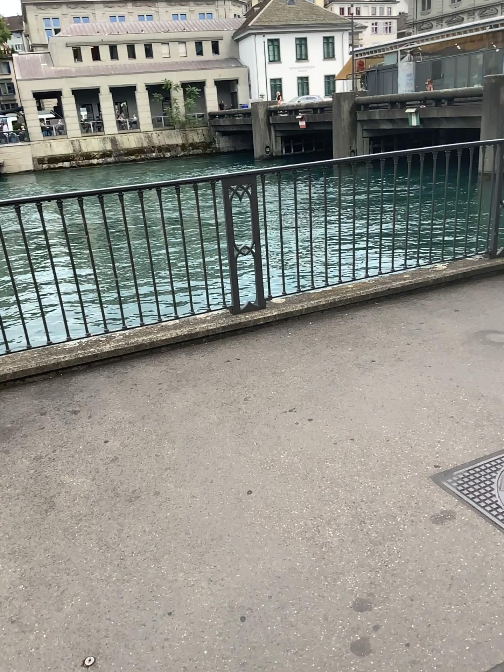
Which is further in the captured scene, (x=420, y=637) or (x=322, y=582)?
(x=322, y=582)

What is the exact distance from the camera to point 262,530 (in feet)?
7.10

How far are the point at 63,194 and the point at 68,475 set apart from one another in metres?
1.80

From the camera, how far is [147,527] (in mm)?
2236

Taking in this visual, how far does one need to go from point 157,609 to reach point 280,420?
1262mm

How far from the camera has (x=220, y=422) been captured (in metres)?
2.96

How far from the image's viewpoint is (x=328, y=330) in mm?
4051

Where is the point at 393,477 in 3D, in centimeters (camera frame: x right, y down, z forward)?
(61, 64, 240)

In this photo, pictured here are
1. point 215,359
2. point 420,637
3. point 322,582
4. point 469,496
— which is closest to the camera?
point 420,637

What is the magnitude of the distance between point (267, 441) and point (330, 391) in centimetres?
61

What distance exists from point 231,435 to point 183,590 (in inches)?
38.8

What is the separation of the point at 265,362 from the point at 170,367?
619 millimetres

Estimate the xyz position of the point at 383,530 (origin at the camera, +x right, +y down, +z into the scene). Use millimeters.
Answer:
(499, 760, 2107)

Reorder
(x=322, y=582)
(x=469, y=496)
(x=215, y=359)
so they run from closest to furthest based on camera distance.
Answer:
(x=322, y=582), (x=469, y=496), (x=215, y=359)

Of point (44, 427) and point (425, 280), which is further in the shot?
point (425, 280)

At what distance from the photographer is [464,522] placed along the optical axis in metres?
2.10

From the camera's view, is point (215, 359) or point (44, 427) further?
point (215, 359)

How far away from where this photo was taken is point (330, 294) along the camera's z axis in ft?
15.0

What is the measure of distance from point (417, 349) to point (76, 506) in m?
2.30

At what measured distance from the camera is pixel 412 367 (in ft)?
11.1

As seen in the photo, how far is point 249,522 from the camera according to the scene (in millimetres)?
2211

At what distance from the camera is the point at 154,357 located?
3.83 meters

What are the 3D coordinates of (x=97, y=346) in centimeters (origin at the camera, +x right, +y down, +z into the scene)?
(-105, 12, 384)
